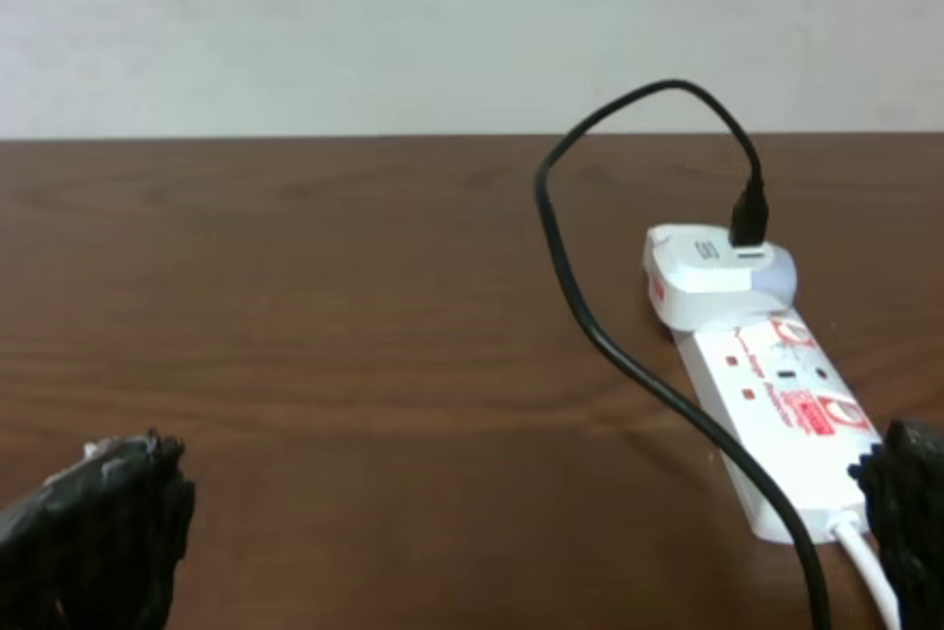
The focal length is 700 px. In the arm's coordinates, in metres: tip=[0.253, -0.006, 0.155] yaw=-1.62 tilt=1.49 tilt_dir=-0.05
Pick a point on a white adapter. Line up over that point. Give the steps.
White adapter: pixel (774, 394)
Where the gripper would land: below the image
Error right in the image ≈ 0.115 m
Error up in the image ≈ 0.166 m
Image right, in the arm's axes = (cos(yaw), sin(yaw)) = (cos(-1.62), sin(-1.62)) = (-0.049, -0.999)
Image up, in the arm's axes = (-sin(yaw), cos(yaw)) = (0.999, -0.049)
Move = error right * image right + error up * image up = 0.115 * (-0.049, -0.999) + 0.166 * (0.999, -0.049) = (0.160, -0.123) m
Goal = tip + move = (0.253, -0.006) + (0.160, -0.123) = (0.413, -0.129) m
Distance to move = sqrt(0.160^2 + (-0.123)^2) = 0.202 m
Lined up before the move (within 0.02 m)? 0.202 >= 0.02, so no
